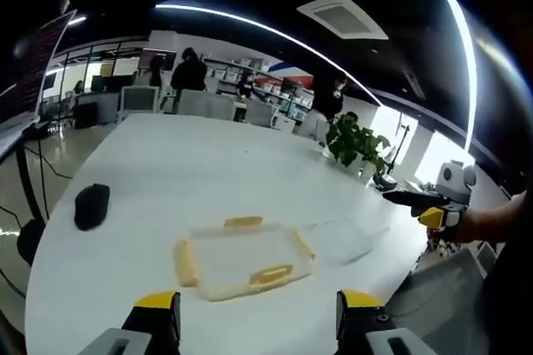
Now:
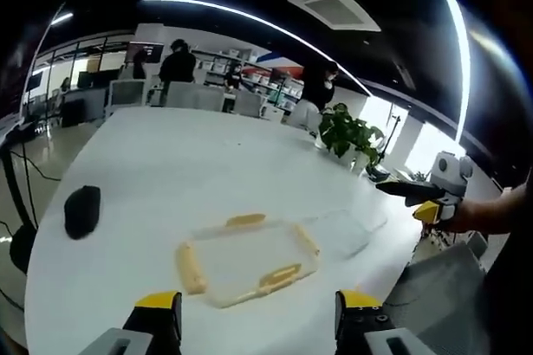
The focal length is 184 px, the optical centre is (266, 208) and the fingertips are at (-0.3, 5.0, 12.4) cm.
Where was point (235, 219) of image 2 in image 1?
[233, 220]
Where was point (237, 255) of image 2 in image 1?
[233, 254]
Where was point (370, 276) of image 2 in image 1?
[369, 281]
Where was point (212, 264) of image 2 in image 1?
[208, 261]
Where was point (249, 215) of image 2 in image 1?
[246, 217]
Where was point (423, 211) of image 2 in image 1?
[427, 216]
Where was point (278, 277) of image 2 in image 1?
[269, 276]
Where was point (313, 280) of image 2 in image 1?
[307, 283]
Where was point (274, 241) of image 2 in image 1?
[271, 243]
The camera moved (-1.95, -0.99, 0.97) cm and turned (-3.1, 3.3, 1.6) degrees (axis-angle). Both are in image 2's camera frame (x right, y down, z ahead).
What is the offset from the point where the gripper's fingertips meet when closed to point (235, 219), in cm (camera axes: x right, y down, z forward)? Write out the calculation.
Match in image 1: (233, 220)
Lens distortion: small
With the camera's turn undone = (233, 220) rotated by (3.1, -3.3, -1.6) degrees = (222, 211)
Shift in x = 222 − 235 = -13 px
Pixels from centre = 222 − 266 = -44 px
Depth = (focal length × move right − pixels from centre × move ahead) / shift = (184 × (-1.95) − (-44) × 0.97) / (-13) = (-358.8 − (-42.68)) / (-13) = -316.12 / (-13) = 24.3 cm
Right of the camera = (x − centre x) × depth / focal length = (235 − 266) × 24.3 / 184 = -4.1 cm
Down from the camera = (y − centre y) × depth / focal length = (219 − 208) × 24.3 / 184 = 1.5 cm
Offset = (right, down, depth) − fingertips = (-4.1, 1.5, 24.3) − (-0.3, 5.0, 12.4) = (-3.8, -3.5, 11.9) cm
Between the fingers? no
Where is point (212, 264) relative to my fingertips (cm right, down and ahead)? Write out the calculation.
Match in image 1: (208, 261)
Lens distortion: small
With the camera's turn undone = (208, 261) rotated by (3.1, -3.3, -1.6) degrees = (198, 253)
Shift in x = 198 − 212 = -14 px
Pixels from centre = 198 − 266 = -68 px
Depth = (focal length × move right − pixels from centre × move ahead) / shift = (184 × (-1.95) − (-68) × 0.97) / (-14) = (-358.8 − (-65.96)) / (-14) = -292.84 / (-14) = 20.9 cm
Right of the camera ≈ -6.5 cm
Down from the camera ≈ 6.8 cm
Offset = (right, down, depth) − fingertips = (-6.5, 6.8, 20.9) − (-0.3, 5.0, 12.4) = (-6.2, 1.8, 8.5) cm
Between the fingers? no
